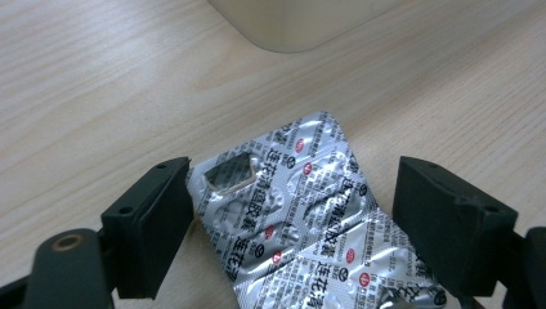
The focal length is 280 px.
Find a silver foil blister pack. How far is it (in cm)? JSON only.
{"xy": [316, 251], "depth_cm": 8.8}
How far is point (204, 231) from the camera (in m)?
0.099
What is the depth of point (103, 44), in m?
0.146
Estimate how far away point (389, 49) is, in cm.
14.4
